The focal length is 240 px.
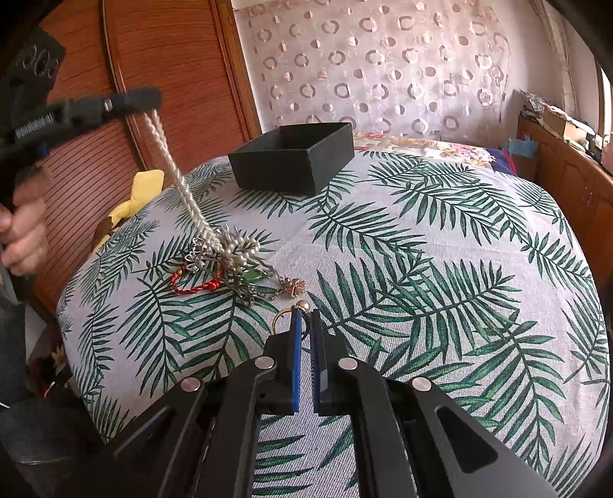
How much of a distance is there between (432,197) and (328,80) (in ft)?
6.72

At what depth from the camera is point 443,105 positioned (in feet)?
4.58

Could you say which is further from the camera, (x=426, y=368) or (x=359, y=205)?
(x=359, y=205)

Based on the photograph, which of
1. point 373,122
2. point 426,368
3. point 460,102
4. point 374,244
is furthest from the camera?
point 373,122

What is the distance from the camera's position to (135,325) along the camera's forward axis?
0.551 ft

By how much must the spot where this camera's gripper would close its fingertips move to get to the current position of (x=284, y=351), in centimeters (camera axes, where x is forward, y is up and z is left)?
(-4.3, 0.1, 0.9)

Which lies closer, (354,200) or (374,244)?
(374,244)

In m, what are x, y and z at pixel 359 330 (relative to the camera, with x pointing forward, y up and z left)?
(0.136, -0.044, -0.033)

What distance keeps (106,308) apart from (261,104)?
7.963ft

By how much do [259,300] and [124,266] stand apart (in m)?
0.22

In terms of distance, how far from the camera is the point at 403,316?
0.14 m

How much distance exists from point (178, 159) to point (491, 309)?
117.6 cm

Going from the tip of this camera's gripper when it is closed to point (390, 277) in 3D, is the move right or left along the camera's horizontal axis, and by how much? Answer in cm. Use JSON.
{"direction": "right", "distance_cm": 5.9}

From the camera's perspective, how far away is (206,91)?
92.9 centimetres

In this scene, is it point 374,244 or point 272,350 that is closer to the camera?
point 272,350

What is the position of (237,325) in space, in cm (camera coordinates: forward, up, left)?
(15.4, -4.7, 4.7)

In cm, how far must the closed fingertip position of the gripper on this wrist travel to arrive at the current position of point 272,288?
5.3

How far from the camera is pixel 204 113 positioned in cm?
96.8

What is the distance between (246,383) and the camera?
0.219ft

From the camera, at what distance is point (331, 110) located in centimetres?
183.8

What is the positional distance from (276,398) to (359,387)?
0.089 ft

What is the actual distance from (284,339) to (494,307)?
0.460ft

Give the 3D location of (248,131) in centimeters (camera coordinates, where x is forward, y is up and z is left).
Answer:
(132.0, 80.5, 36.3)

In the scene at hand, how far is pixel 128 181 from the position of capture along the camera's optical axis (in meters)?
0.73

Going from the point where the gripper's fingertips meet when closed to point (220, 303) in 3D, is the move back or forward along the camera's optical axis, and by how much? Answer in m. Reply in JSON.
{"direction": "forward", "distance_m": 0.042}

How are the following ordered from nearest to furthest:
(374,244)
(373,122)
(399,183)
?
(374,244), (399,183), (373,122)

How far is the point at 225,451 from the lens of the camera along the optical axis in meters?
0.04
